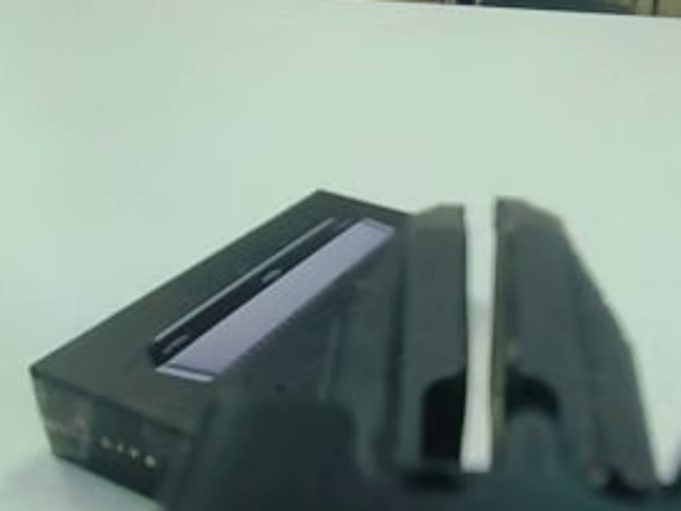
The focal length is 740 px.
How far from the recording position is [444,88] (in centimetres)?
44.9

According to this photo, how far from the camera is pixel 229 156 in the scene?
353 millimetres

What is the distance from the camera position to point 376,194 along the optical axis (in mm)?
317

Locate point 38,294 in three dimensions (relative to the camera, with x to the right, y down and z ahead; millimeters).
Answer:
(-93, 13, 252)

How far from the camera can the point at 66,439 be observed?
0.181 m

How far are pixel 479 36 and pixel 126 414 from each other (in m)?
0.478

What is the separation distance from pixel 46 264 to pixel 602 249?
19.7 centimetres

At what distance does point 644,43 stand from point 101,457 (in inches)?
20.70

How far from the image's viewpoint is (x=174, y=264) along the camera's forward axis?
0.268 metres

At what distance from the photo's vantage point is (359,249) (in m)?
0.225

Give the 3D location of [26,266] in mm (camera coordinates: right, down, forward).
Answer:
(-103, 4, 268)

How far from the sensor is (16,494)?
0.178 metres

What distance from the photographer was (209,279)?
0.210 meters

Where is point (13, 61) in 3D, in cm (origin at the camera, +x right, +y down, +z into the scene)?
(-19.1, -11.5, 48.4)

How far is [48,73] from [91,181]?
166mm

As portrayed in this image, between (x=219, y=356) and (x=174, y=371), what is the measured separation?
0.011 meters

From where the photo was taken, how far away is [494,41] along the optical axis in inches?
21.86

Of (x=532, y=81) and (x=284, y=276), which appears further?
(x=532, y=81)

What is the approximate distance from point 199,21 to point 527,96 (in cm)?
26.7
